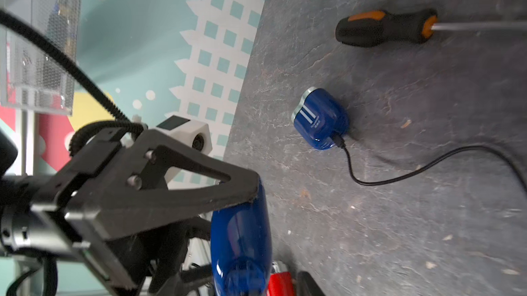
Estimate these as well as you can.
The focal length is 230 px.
Prompt: Is the screwdriver near column 367, row 30 inside 10 centimeters of the manipulator's finger tips? True or false?
Response: false

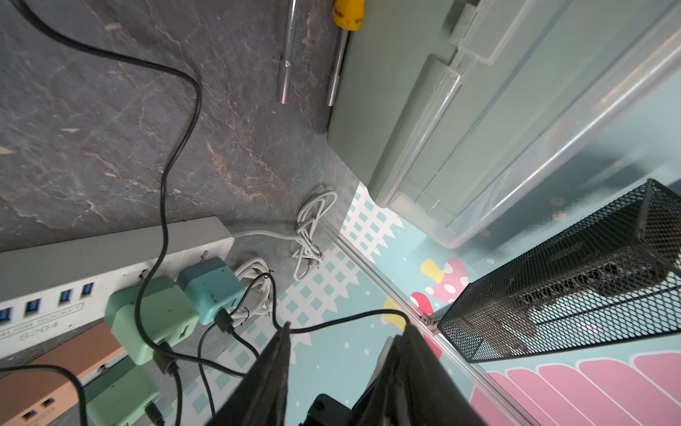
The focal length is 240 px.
Prompt: Is the orange power strip near column 93, row 355 inside 10 centimeters of the manipulator's finger tips? True or false?
Response: false

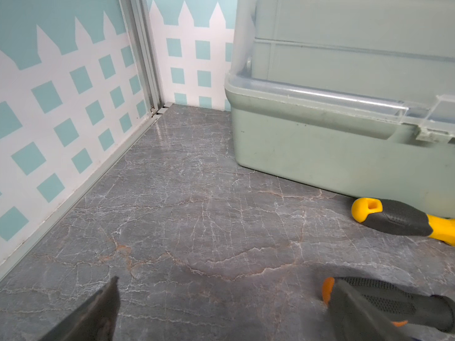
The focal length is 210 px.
Prompt: Is the grey-green storage box near column 372, row 90 inside 10 centimeters of the manipulator's finger tips? True or false?
Response: false

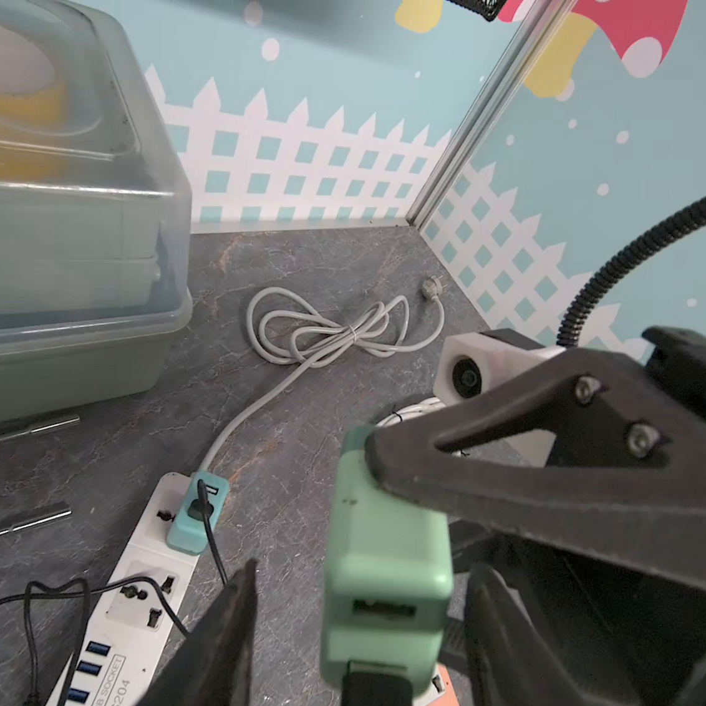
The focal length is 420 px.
Prompt: Is the white power strip near column 131, row 627 inside 20 centimeters of the manipulator's finger tips? True or false?
Response: false

